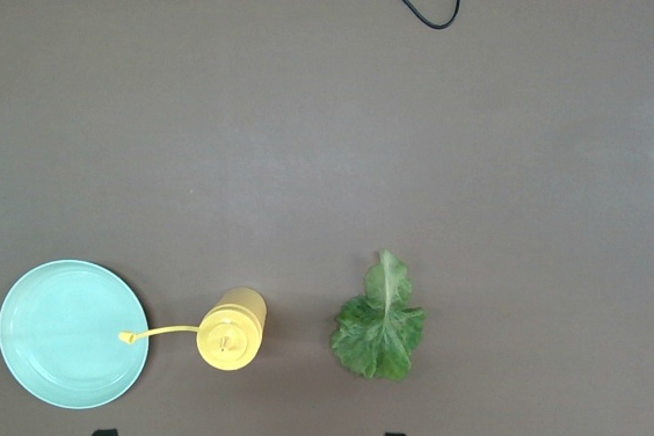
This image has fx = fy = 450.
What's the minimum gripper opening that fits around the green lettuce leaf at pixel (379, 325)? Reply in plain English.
About 10.6 centimeters across.
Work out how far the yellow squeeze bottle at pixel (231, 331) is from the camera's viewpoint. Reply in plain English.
42.7 centimeters or so.
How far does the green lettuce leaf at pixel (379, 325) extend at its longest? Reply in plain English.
Somewhere around 16.0 centimeters.
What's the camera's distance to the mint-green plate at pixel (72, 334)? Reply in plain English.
60.0 centimeters, roughly.
